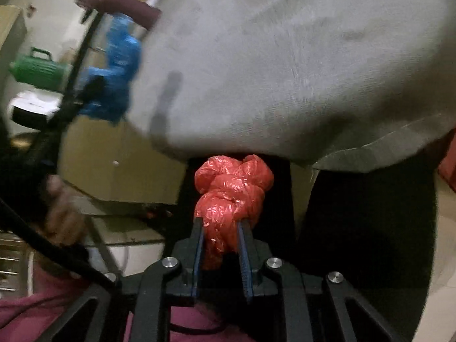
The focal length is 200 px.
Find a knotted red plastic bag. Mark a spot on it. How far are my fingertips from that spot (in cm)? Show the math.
Where the fingertips would meet: pixel (220, 225), depth ≈ 12.9 cm
Knotted red plastic bag: pixel (232, 186), depth ≈ 13.0 cm
Forward = object depth − fingertip depth = 13.0 − 12.9 = 0.1 cm
Right of the fingertips ≈ 0.8 cm
Down from the fingertips ≈ -2.6 cm
Straight-line distance = √(forward² + right² + down²) = √(0.1² + 0.8² + (-2.6)²) = 2.7 cm
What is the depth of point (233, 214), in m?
0.12
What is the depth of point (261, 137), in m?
0.15
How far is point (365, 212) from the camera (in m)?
0.12
